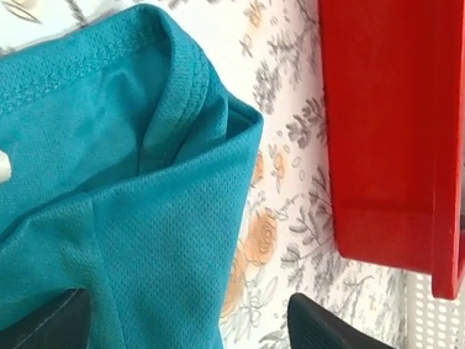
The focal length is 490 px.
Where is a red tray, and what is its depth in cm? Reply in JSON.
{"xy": [394, 3], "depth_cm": 24.6}
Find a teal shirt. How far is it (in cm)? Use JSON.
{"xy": [126, 138], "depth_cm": 15.5}
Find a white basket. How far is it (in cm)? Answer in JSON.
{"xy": [458, 336], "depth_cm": 49.1}
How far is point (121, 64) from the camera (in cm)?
15.2
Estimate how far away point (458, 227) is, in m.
0.27
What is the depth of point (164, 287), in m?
0.15
